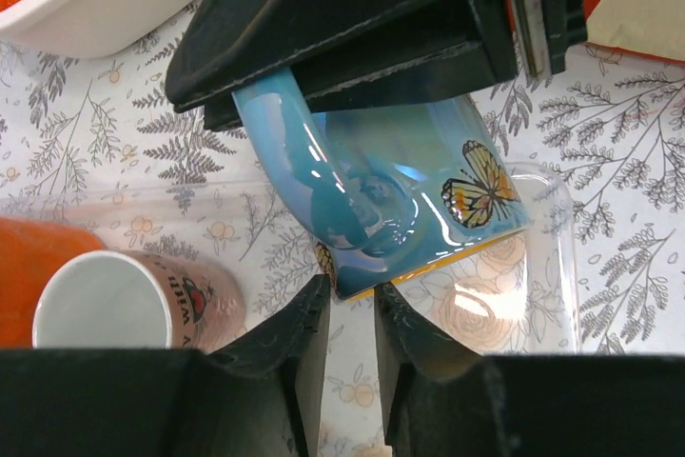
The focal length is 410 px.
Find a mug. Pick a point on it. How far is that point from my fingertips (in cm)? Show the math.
Where the fingertips would meet: at (349, 284), depth: about 14.9 cm
Mug: at (126, 299), depth: about 18.7 cm
Forward = object depth - fingertip depth = 18.7 - 14.9 = 3.8 cm
Right of the fingertips: about -10.3 cm
Down from the fingertips: about 1.2 cm
Total distance = sqrt(forward^2 + right^2 + down^2) = sqrt(3.8^2 + (-10.3)^2 + 1.2^2) = 11.0 cm
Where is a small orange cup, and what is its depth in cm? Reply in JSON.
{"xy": [10, 251], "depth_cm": 20.5}
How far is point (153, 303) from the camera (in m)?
0.196
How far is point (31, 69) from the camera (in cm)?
30.4
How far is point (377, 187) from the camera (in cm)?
11.8
